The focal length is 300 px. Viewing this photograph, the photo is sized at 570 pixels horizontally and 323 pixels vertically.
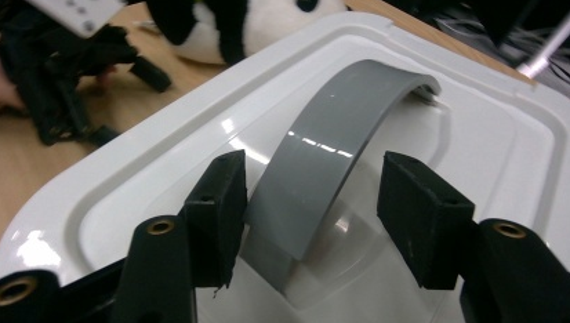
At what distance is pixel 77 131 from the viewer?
0.24m

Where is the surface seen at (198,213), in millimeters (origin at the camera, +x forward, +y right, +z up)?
(71, -21, -12)

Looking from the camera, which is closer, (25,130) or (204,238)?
(204,238)

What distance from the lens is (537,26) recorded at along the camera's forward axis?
1.65m

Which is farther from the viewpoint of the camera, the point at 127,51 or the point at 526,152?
the point at 127,51

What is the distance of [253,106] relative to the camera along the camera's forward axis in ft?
0.66

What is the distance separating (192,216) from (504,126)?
0.766ft

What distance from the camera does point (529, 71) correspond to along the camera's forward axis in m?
1.47

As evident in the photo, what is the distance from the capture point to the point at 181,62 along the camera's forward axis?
1.221ft

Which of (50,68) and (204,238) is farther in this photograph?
(50,68)

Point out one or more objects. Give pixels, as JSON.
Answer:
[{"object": "grey arched handle", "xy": [337, 155]}]

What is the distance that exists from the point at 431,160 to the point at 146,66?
0.29 metres

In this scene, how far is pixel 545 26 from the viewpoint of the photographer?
5.361 ft

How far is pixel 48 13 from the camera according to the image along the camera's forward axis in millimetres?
204

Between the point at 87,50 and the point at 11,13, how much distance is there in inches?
2.09

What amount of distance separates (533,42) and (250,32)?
197.0cm

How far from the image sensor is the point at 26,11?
0.21m

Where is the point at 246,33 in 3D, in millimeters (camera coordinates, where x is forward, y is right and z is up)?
(308, -40, 132)
